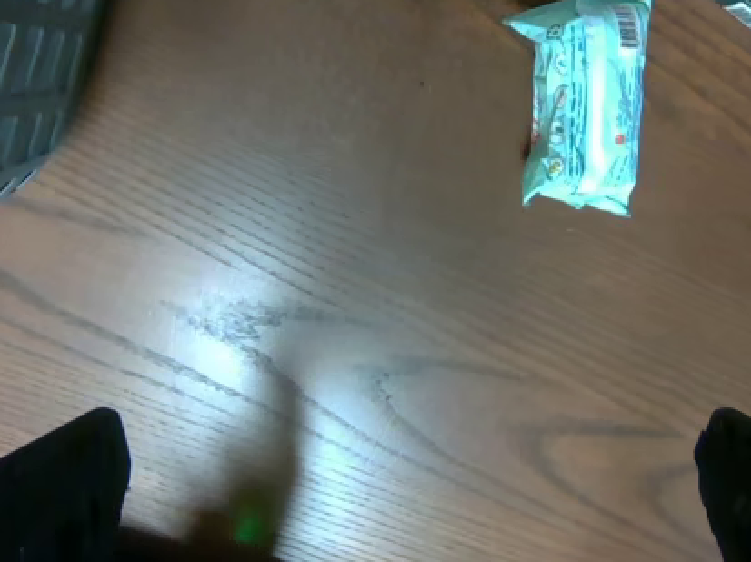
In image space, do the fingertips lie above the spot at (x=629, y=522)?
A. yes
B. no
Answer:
A
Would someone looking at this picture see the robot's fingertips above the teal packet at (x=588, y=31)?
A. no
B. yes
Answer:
A
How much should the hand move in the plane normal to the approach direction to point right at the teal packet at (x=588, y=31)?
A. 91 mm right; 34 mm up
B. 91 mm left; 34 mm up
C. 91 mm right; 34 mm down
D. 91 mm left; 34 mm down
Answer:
A
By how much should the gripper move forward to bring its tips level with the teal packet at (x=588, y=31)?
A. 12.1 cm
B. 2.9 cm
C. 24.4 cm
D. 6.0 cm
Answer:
C
